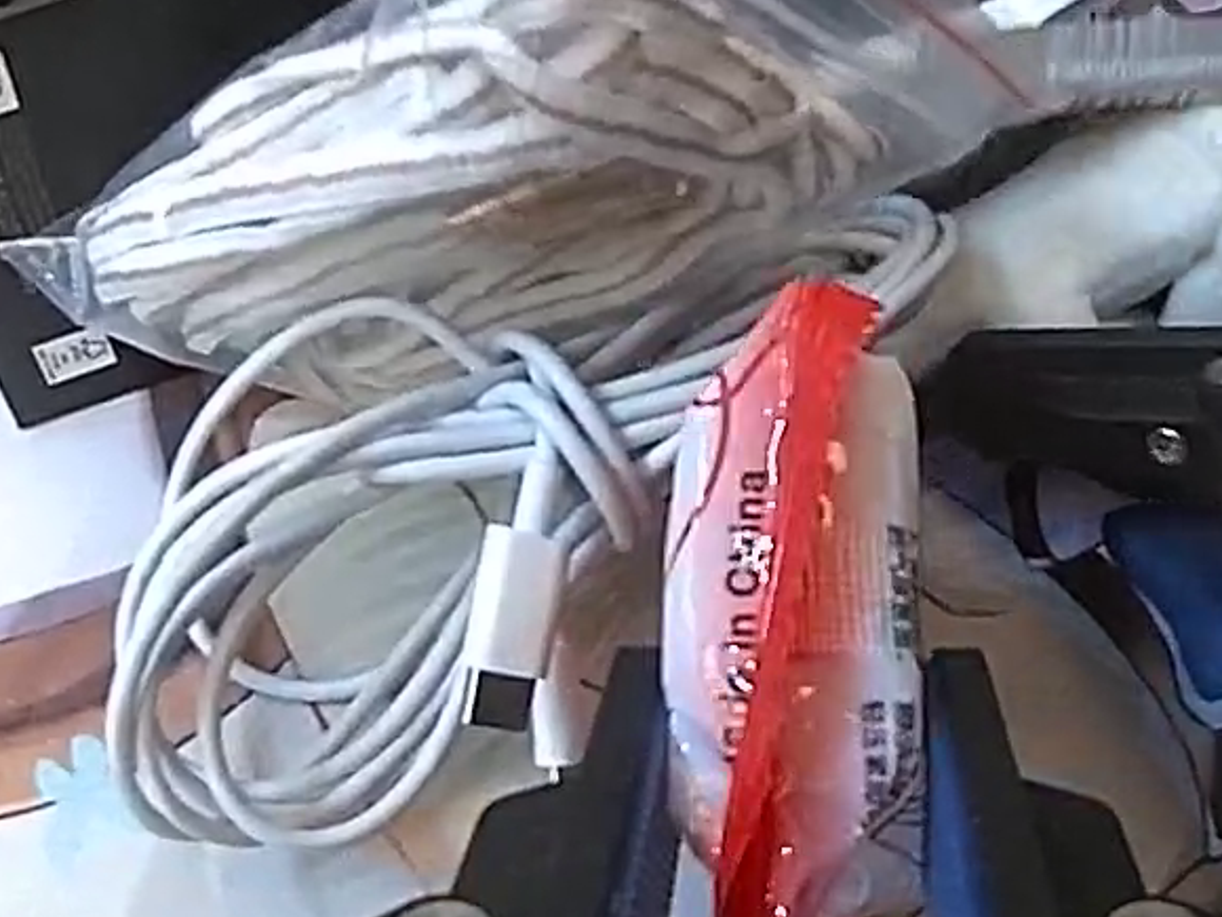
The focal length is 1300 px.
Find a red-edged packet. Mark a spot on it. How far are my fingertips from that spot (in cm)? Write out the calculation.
Where the fingertips would meet: at (800, 690), depth: about 13.1 cm
Red-edged packet: at (793, 485), depth: about 10.7 cm
Forward = object depth - fingertip depth = 10.7 - 13.1 = -2.4 cm
Right of the fingertips: about -0.1 cm
Down from the fingertips: about -2.4 cm
Total distance = sqrt(forward^2 + right^2 + down^2) = sqrt((-2.4)^2 + (-0.1)^2 + (-2.4)^2) = 3.4 cm
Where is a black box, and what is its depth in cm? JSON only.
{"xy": [9, 106], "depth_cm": 14.5}
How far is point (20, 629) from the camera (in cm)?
15.8
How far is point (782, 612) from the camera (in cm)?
10.3
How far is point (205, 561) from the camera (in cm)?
13.1
